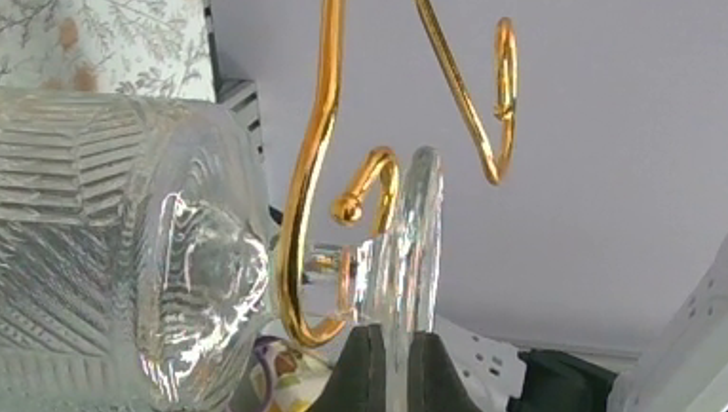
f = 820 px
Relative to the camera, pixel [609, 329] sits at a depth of 34.8 in.
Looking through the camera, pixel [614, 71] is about 29.9 in away.
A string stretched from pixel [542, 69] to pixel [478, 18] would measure 3.1 in.
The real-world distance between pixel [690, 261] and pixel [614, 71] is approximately 8.6 in.
